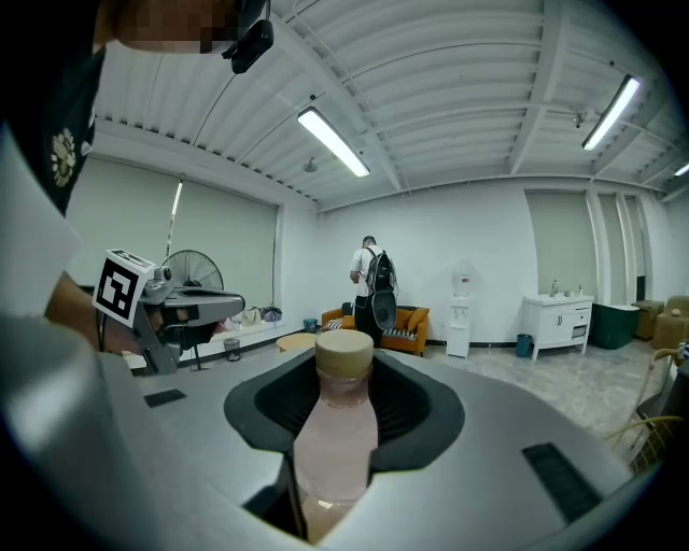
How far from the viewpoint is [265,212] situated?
2969 millimetres

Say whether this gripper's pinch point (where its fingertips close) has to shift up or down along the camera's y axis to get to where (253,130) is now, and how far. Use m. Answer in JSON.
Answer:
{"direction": "up", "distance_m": 1.829}

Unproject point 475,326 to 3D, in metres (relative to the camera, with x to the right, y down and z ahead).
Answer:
(2.126, 0.909, 2.175)

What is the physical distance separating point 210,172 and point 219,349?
2.652m

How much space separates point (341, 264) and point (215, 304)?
134.93 inches

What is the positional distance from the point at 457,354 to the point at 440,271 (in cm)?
134.4

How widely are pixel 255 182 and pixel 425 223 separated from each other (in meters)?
3.092

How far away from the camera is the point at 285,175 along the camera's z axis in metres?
2.661

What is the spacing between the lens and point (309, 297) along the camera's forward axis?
3648 mm

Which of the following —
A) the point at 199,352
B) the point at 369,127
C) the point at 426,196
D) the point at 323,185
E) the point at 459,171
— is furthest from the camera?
the point at 323,185

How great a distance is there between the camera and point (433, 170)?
2.375 metres

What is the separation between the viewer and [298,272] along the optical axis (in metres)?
3.392

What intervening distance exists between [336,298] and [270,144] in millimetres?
3087

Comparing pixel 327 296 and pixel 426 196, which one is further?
pixel 327 296

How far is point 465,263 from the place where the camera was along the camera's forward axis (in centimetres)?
212.0

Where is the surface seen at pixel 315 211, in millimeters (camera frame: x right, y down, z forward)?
(-699, -1451, 3827)

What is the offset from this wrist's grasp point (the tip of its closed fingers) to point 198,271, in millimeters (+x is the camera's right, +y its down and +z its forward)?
(-1552, -44, 1302)

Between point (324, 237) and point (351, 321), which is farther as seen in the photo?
point (324, 237)

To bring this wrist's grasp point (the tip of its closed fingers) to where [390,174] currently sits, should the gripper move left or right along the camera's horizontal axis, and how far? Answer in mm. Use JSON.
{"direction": "right", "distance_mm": 732}

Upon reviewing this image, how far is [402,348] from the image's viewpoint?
215.4 centimetres

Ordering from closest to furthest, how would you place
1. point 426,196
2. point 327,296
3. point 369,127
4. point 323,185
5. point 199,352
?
point 369,127
point 199,352
point 426,196
point 323,185
point 327,296

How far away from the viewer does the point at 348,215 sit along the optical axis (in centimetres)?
357.8

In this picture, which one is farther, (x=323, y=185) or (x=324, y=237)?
(x=324, y=237)

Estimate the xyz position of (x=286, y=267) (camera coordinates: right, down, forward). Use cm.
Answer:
(-114.4, -6.9, 313.8)

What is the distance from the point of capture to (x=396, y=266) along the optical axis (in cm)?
297.0

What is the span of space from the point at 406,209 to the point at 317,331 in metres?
3.112

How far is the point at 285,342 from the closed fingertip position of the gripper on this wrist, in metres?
1.909
